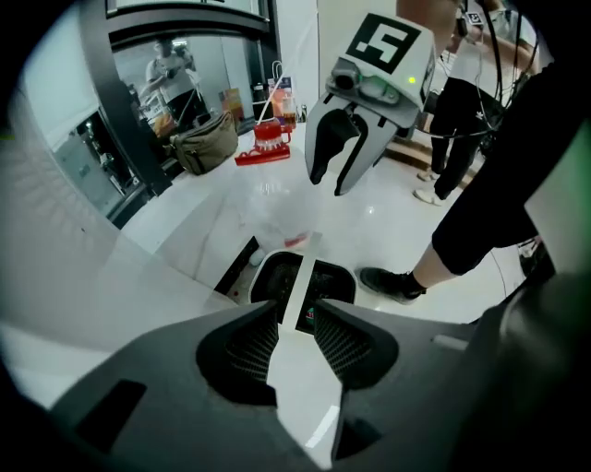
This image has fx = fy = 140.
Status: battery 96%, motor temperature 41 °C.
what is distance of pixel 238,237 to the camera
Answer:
approximately 0.539 m
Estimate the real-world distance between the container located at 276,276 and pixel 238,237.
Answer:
approximately 0.225 m
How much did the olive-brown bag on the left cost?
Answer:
Can't tell from the photo.
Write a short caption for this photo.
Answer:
A fisheye view past a gripper's dark jaws shows a second gripper, a bag and people standing nearby in a bright room.
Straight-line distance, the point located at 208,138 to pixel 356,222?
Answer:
approximately 0.808 m
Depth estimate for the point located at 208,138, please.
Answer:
approximately 0.356 m
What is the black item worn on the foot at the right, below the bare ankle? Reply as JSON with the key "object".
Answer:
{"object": "shoe"}
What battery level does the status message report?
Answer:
The battery level is reported as 96%.
